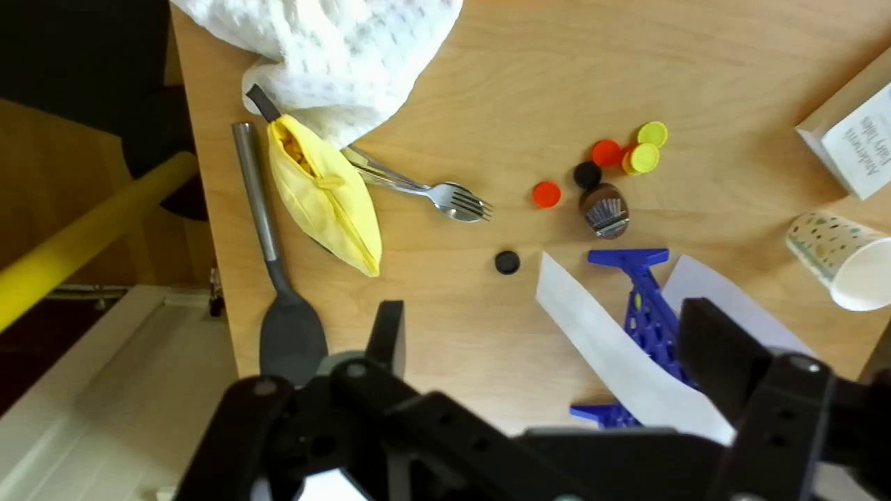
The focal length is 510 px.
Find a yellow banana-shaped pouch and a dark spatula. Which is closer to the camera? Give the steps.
Yellow banana-shaped pouch: at (331, 198), depth ~ 55.1 cm
Dark spatula: at (292, 337), depth ~ 68.1 cm
Compare the depths: 55.1 < 68.1
Closer to the camera: yellow banana-shaped pouch
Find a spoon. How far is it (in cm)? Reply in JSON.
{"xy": [459, 213], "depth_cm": 60.5}
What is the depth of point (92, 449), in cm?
103.1
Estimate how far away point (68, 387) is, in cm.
116.7
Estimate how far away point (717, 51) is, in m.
0.546
